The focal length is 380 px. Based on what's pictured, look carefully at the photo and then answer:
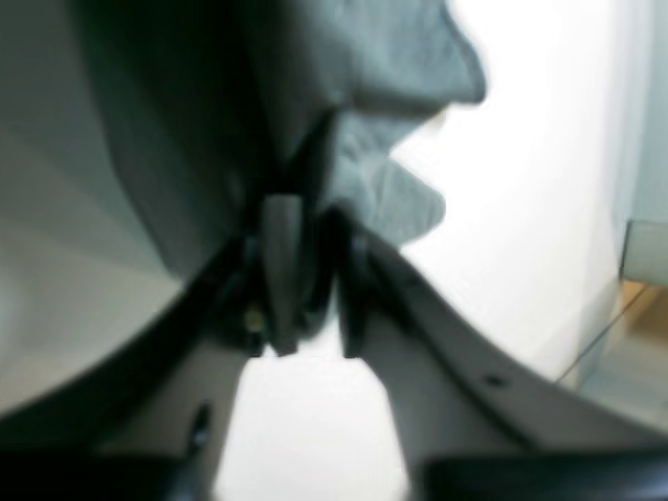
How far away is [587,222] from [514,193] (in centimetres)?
22.1

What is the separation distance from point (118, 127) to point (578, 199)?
21.27 inches

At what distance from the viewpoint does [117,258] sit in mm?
185

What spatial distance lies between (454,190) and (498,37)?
132 mm

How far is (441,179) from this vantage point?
0.326 m

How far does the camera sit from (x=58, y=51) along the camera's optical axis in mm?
150

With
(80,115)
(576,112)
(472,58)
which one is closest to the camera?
(80,115)

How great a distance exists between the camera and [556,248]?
0.509 meters

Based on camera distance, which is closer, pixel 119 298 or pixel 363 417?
pixel 119 298

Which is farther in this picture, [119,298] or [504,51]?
[504,51]

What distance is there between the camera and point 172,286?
201mm

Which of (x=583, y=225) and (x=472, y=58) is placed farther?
(x=583, y=225)

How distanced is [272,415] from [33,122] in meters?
0.228

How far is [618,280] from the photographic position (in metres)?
0.713

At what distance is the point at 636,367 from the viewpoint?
2.110 feet

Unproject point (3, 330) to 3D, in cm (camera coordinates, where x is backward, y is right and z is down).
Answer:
(-16.4, -15.0, 3.7)

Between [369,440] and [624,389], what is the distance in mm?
494

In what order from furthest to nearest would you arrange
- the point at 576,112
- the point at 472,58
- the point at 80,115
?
the point at 576,112 > the point at 472,58 > the point at 80,115

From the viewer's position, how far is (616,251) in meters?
0.658

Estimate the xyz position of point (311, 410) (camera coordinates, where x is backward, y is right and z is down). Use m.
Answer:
(-0.301, -0.018, 0.127)

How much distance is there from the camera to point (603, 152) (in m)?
0.524

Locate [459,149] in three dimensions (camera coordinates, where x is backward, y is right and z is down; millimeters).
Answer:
(-332, 107, -86)

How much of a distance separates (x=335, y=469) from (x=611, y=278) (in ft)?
2.000
